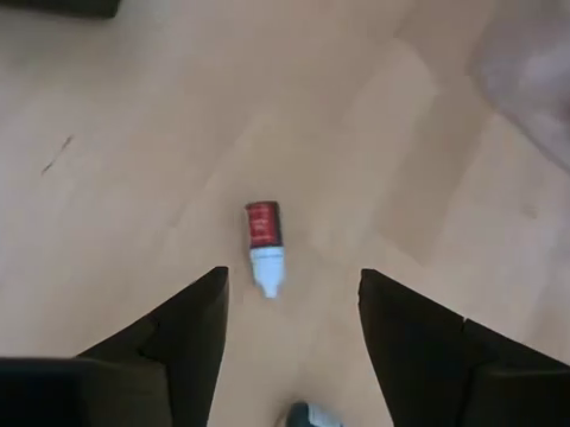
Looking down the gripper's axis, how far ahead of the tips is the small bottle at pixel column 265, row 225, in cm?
8.9
